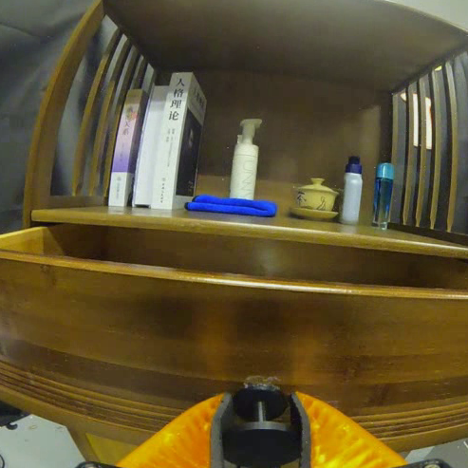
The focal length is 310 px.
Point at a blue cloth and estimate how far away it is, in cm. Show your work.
Position in the image: (220, 205)
Endpoints: (189, 202), (275, 209)
Size in pixels = sqrt((275 - 189)^2 + (209 - 202)^2) = 86 px
Real size: about 13.6 cm
Depth = focal length * real size / size in pixels = 310 * 13.6 / 86 = 49.0 cm
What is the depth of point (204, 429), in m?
0.104
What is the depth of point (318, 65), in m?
0.476
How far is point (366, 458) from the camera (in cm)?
7.6
